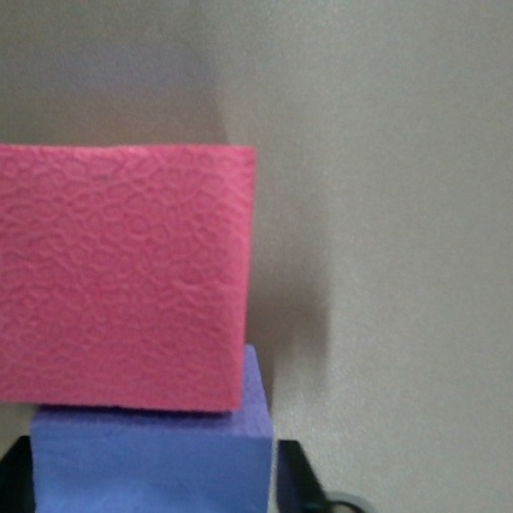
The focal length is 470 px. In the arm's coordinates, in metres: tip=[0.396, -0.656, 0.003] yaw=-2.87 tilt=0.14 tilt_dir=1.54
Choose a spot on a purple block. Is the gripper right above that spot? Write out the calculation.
Purple block: at (149, 482)
Going straight down, the gripper lands at: (159, 470)
Offset right in the image: about 0.003 m
Offset up in the image: about 0.025 m (measured parallel to the ground, though from here the point appears below the landing spot)
Image right, in the arm's axes = (cos(yaw), sin(yaw)) = (cos(-2.87), sin(-2.87)) = (-0.963, -0.268)
Image up, in the arm's axes = (-sin(yaw), cos(yaw)) = (0.268, -0.963)
Move = offset right * image right + offset up * image up = 0.003 * (-0.963, -0.268) + 0.025 * (0.268, -0.963) = (0.004, -0.025) m
Goal = tip + move = (0.396, -0.656) + (0.004, -0.025) = (0.400, -0.681) m
Length of the move = sqrt(0.004^2 + (-0.025)^2) = 0.025 m
Lined up (within 0.02 m)? 0.025 >= 0.02, so no
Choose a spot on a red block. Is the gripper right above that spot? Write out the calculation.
Red block: at (107, 277)
Going straight down, the gripper lands at: (159, 470)
Offset right in the image: about -0.003 m
Offset up in the image: about 0.079 m
Image right, in the arm's axes = (cos(yaw), sin(yaw)) = (cos(-2.87), sin(-2.87)) = (-0.963, -0.268)
Image up, in the arm's axes = (-sin(yaw), cos(yaw)) = (0.268, -0.963)
Move = offset right * image right + offset up * image up = -0.003 * (-0.963, -0.268) + 0.079 * (0.268, -0.963) = (0.024, -0.075) m
Goal = tip + move = (0.396, -0.656) + (0.024, -0.075) = (0.420, -0.731) m
Length of the move = sqrt(0.024^2 + (-0.075)^2) = 0.079 m
Lined up (within 0.02 m)? 0.079 >= 0.02, so no
